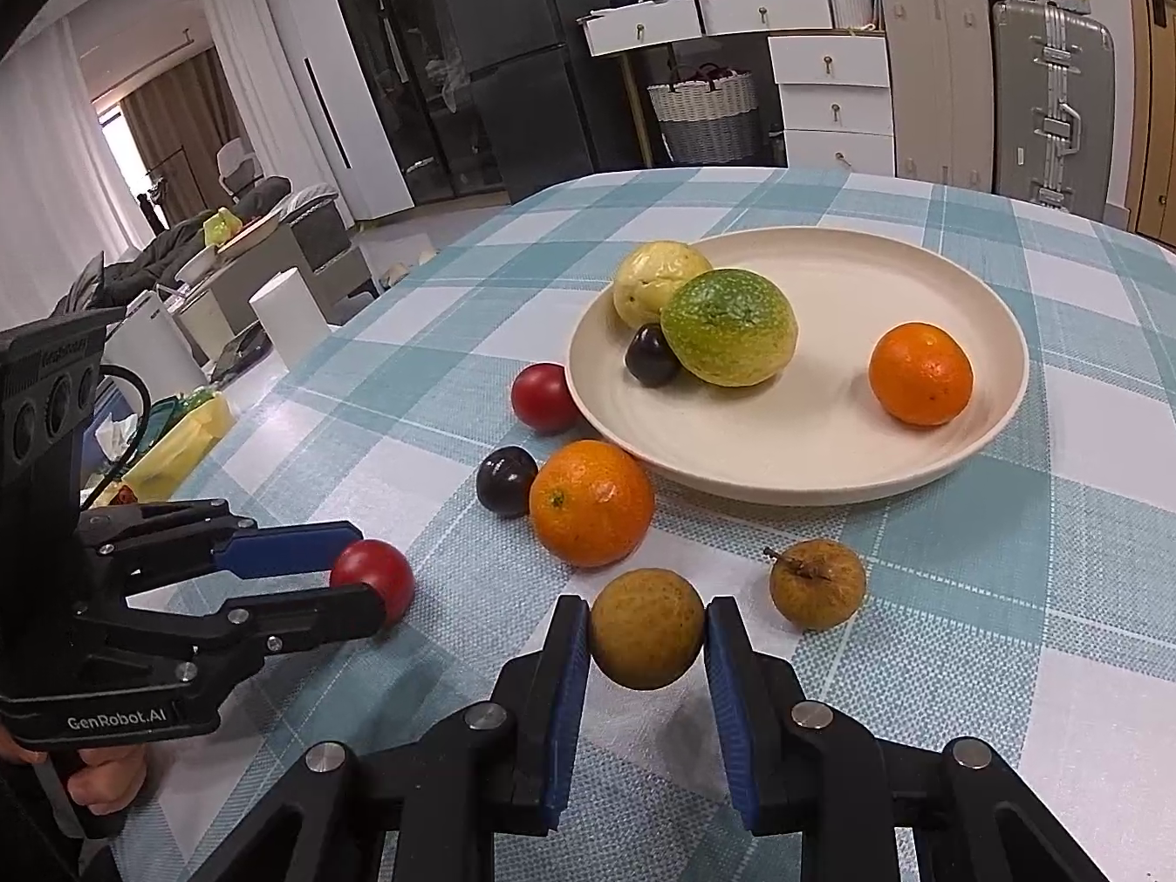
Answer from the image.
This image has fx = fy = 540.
From where the camera sits, is the tomato at (543, 404) closer or farther than the brown round fruit at (646, 620)?
A: farther
B: closer
A
which way must the cream plate at (810, 435) travel sideways to end up centred in the photo?
A: right
B: left
B
The cream plate at (810, 435) stays where it is. Does the tomato at (543, 404) need to be moved left or right to reach it?
A: right
B: left
A
